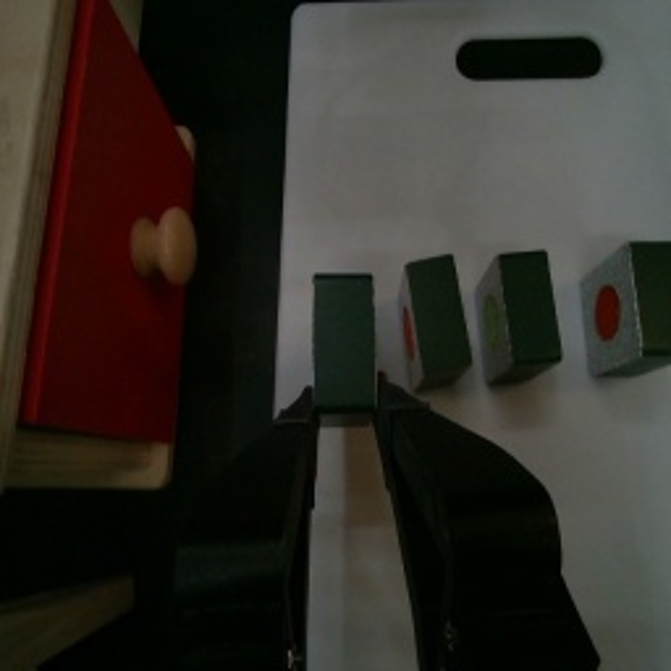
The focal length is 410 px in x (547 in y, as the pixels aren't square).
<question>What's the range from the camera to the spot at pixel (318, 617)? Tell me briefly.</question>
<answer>That's 17.5 cm.</answer>
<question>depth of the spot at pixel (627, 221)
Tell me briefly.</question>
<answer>It's roughly 19.7 cm from the lens.</answer>
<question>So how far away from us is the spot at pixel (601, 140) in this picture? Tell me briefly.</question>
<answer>Depth: 20.4 cm.</answer>
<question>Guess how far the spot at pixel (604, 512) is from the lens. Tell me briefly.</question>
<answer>It's about 17.6 cm away.</answer>
